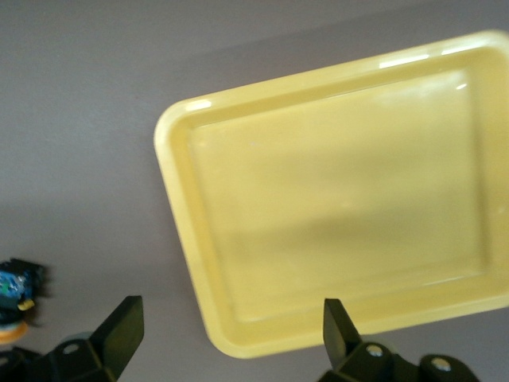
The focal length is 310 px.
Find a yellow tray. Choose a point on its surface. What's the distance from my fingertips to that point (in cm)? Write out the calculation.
Where the fingertips would meet: pixel (236, 304), depth ≈ 16.4 cm
Yellow tray: pixel (348, 182), depth ≈ 31.4 cm
Ahead = object depth - fingertip depth = 31.4 - 16.4 = 15.0 cm
Right of the fingertips ≈ 10.5 cm
Down from the fingertips ≈ -7.0 cm
Total distance = sqrt(ahead^2 + right^2 + down^2) = sqrt(15.0^2 + 10.5^2 + (-7.0)^2) = 19.6 cm
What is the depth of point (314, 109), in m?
0.302
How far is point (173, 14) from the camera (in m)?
0.288
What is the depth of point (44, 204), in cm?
32.0
